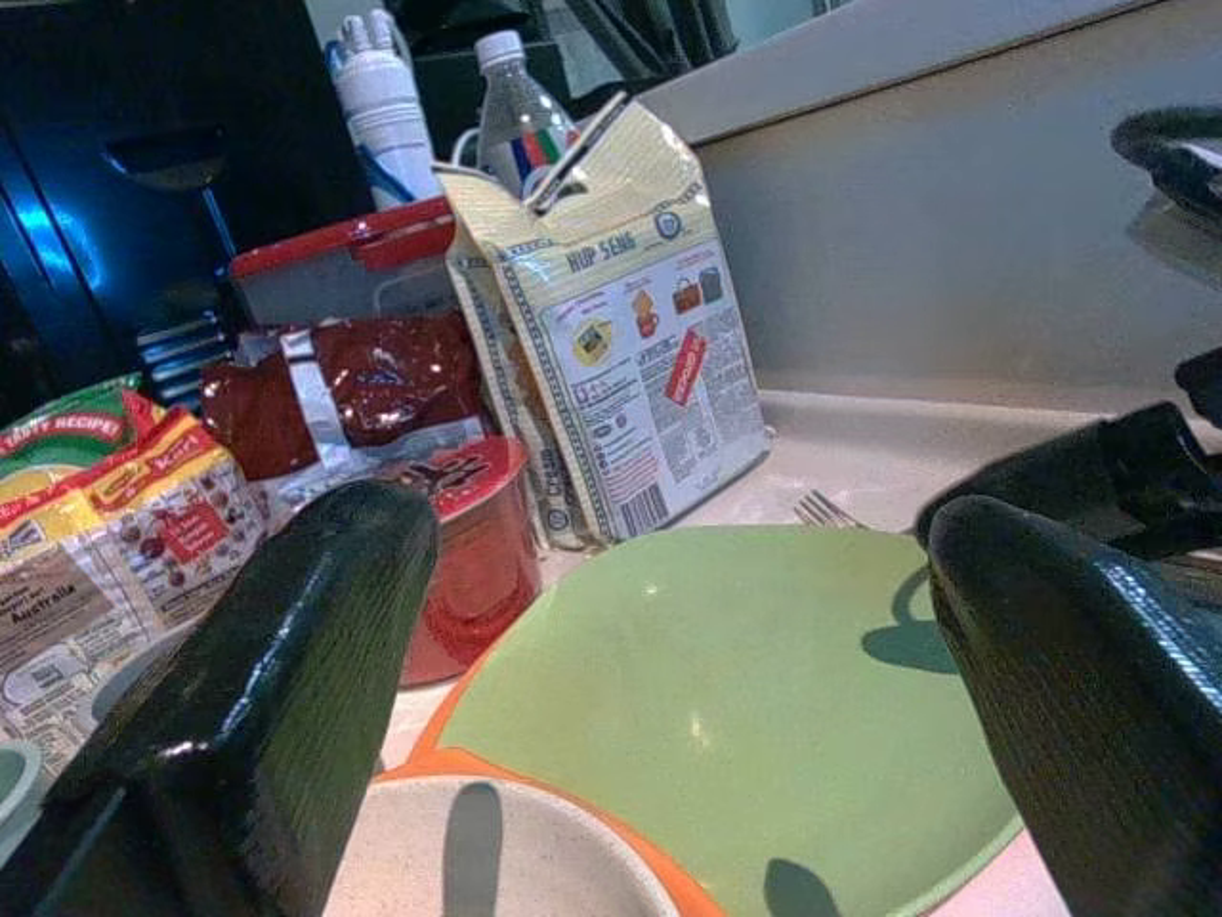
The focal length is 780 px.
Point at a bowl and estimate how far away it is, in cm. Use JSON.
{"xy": [440, 845], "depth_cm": 18.7}
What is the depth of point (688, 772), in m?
0.261
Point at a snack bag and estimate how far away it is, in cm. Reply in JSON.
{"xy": [608, 258], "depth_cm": 40.6}
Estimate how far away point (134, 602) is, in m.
0.382
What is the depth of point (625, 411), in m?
0.424
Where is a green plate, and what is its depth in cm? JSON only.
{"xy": [749, 692], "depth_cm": 29.1}
